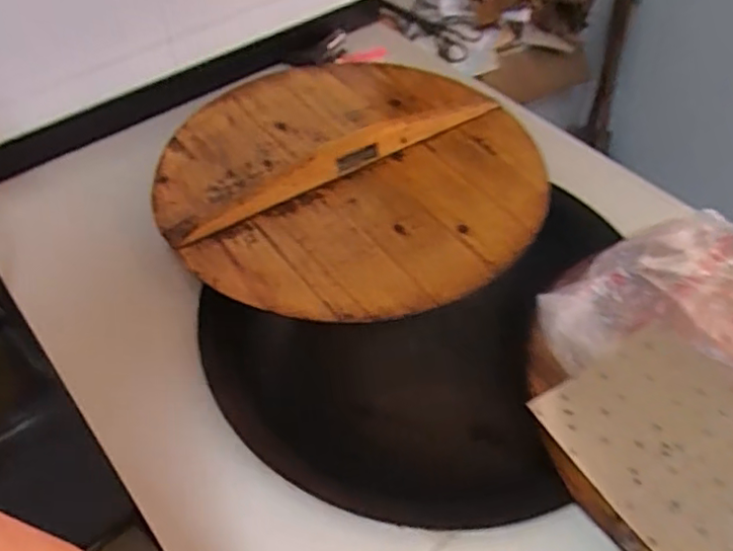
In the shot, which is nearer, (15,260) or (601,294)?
(601,294)

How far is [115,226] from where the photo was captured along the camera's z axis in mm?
832

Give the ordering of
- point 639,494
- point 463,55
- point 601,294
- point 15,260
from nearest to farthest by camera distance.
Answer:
point 639,494 < point 601,294 < point 15,260 < point 463,55

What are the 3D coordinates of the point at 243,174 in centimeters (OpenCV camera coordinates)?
(-17.7, -14.5, 89.6)

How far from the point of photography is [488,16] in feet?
4.666

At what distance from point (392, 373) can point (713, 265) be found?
1.369ft

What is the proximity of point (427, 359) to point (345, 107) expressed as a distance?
16.34 inches

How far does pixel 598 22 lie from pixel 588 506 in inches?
62.42

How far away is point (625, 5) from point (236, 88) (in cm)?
132.1

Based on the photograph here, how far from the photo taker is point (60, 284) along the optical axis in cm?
81.4

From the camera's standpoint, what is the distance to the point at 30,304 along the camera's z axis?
2.619 ft

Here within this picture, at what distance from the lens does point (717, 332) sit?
0.698 meters

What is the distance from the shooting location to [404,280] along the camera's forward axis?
73.3 cm

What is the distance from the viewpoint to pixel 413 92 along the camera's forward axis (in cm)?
99.1

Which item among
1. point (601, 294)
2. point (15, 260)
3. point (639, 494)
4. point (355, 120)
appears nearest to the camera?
point (639, 494)

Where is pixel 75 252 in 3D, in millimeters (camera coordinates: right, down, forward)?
(-391, -31, 836)

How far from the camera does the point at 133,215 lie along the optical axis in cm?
82.9

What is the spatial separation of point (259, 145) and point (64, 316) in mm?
353

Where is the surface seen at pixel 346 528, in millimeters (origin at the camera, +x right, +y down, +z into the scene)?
(-19, 243, 599)

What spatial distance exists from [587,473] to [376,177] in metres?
0.475

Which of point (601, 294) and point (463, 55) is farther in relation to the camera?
point (463, 55)

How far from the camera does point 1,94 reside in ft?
2.805

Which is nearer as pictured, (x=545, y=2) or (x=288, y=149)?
(x=288, y=149)
